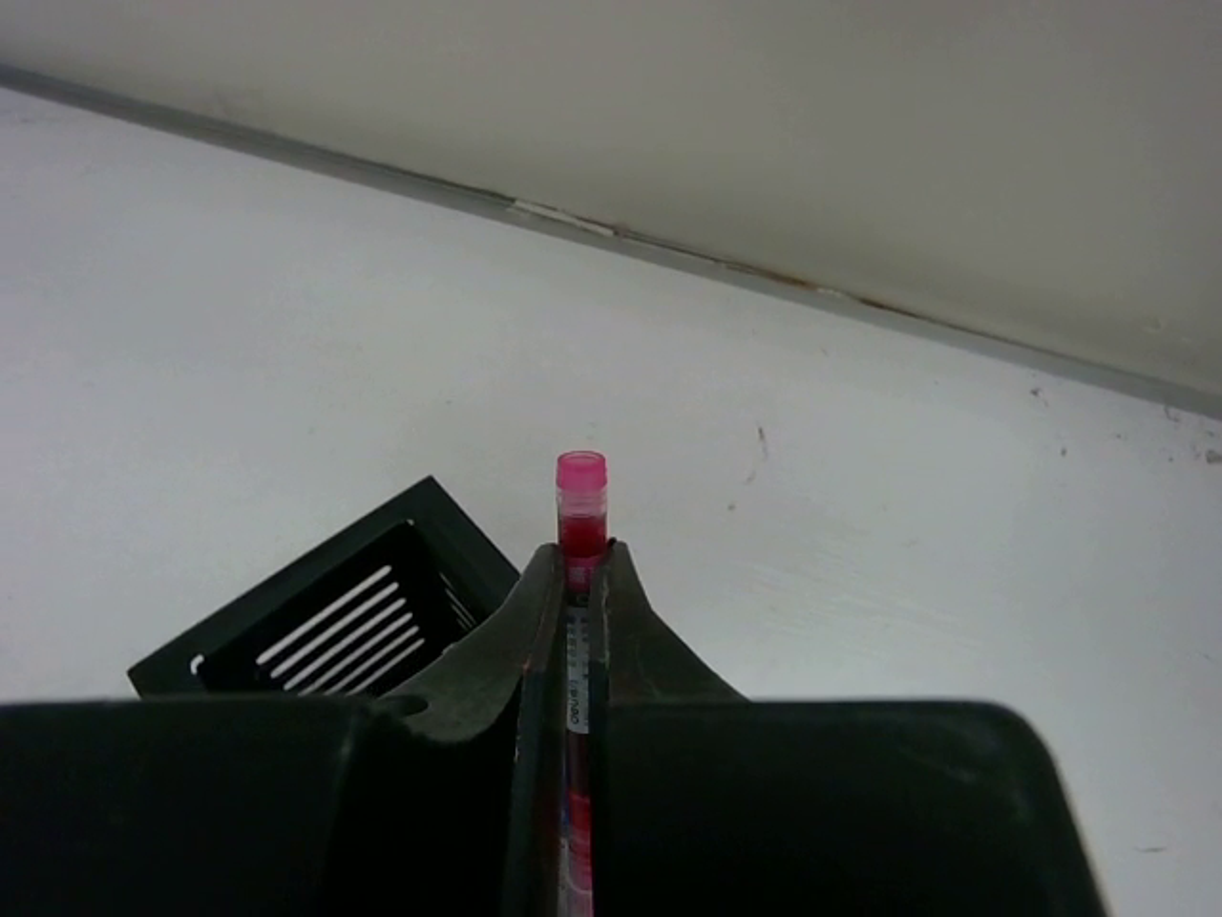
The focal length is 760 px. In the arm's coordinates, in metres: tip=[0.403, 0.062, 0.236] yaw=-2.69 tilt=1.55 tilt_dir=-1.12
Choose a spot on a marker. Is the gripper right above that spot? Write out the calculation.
Marker: pixel (579, 469)
Where the gripper would land: (588, 561)
Error right in the picture: about -0.002 m
Error up in the picture: about 0.009 m
Picture right, in the arm's axes = (cos(yaw), sin(yaw)) = (cos(-2.69), sin(-2.69)) = (-0.900, -0.436)
Picture up, in the arm's axes = (-sin(yaw), cos(yaw)) = (0.436, -0.900)
Move = error right * picture right + error up * picture up = -0.002 * (-0.900, -0.436) + 0.009 * (0.436, -0.900) = (0.006, -0.007) m
New position = tip + move = (0.403, 0.062) + (0.006, -0.007) = (0.409, 0.055) m
Length of the move = sqrt(0.006^2 + (-0.007)^2) = 0.009 m
Lined up (within 0.02 m)? 0.009 < 0.02, so yes
